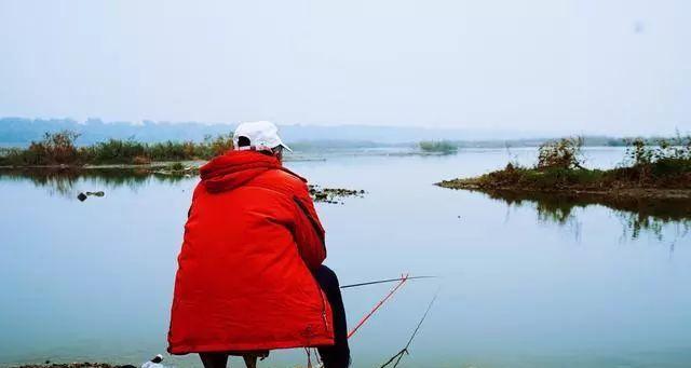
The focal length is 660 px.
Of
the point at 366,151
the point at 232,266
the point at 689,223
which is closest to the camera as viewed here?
the point at 232,266

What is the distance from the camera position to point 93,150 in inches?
1144

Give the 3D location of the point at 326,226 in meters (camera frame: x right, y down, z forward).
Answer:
(-0.29, 0.65, 10.17)

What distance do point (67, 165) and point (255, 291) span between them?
27700mm

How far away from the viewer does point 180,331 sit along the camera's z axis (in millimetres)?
2262

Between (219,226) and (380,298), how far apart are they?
3660 millimetres

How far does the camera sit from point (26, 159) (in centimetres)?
2745

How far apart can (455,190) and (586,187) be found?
315cm

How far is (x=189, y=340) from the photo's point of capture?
7.38ft

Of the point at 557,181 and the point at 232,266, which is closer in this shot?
the point at 232,266

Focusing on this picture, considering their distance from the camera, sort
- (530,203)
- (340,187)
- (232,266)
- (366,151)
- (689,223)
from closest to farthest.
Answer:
(232,266)
(689,223)
(530,203)
(340,187)
(366,151)

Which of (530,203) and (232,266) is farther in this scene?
(530,203)

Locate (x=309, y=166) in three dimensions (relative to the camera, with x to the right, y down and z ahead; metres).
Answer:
(-1.63, -0.78, 29.62)

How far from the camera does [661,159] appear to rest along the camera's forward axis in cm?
1494

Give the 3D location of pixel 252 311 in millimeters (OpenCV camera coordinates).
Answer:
(-310, 423, 2184)

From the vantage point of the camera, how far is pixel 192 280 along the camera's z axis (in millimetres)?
2246

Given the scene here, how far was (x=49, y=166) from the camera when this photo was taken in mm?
26984

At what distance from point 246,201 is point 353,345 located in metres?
2.54

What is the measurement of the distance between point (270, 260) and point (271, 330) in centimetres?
23

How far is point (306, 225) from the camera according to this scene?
2.31m

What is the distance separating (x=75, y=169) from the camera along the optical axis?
25.3 metres

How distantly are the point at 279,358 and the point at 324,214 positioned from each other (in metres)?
7.49

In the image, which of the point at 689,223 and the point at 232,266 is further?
the point at 689,223
